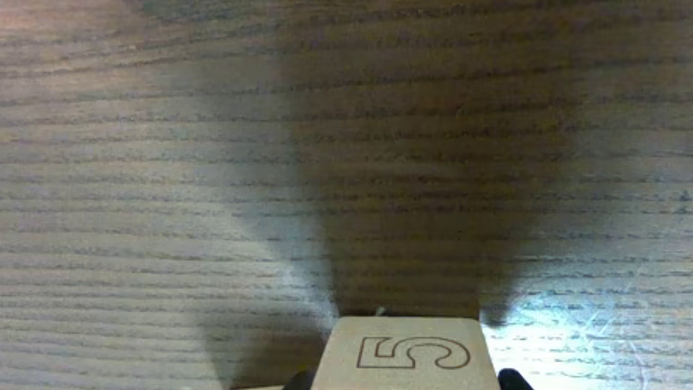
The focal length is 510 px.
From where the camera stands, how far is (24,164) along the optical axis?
0.110m

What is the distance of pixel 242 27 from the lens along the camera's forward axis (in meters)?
0.090

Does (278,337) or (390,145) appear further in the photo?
(278,337)

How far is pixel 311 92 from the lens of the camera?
92 mm

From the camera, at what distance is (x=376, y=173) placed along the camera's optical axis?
95 millimetres

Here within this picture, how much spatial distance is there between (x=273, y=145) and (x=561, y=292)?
0.062 meters

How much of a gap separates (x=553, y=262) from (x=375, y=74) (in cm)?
4.9

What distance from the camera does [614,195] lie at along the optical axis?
8.7cm

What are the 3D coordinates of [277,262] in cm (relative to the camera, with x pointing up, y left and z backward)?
(-1.4, 1.4, -10.7)

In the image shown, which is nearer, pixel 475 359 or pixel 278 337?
pixel 475 359

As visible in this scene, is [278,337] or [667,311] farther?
[278,337]

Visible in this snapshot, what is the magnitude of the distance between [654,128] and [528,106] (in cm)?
2.2

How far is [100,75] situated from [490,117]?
71mm

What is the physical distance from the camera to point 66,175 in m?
0.109

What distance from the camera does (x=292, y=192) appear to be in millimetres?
100

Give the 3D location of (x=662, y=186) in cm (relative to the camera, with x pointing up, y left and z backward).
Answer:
(0.2, -5.6, -8.4)

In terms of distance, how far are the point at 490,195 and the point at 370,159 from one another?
0.023 metres

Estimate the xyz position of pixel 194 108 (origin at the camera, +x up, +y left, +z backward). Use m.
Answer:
(0.016, 0.028, -0.097)

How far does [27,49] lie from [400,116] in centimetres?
7.0

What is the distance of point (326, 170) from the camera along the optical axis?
0.317 ft

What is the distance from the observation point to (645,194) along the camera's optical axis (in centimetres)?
8.5
